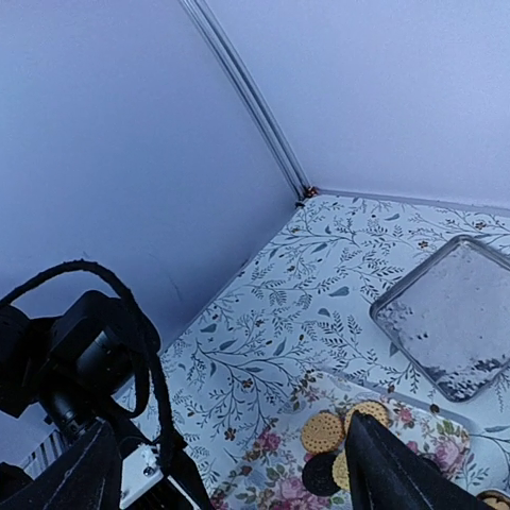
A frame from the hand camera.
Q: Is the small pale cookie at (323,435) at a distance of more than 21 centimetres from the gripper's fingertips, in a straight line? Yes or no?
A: Yes.
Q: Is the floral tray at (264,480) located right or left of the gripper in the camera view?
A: right
